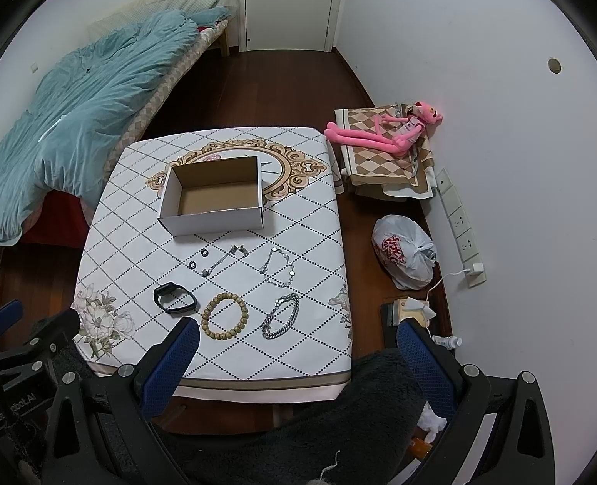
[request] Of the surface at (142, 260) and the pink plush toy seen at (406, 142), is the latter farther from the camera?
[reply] yes
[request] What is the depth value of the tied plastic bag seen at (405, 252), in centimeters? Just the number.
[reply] 72.5
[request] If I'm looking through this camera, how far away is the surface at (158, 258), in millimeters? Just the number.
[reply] 389
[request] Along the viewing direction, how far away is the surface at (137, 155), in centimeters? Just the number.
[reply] 50.1
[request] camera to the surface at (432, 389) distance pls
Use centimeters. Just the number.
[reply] 6.8
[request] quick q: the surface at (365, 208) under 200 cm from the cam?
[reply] yes
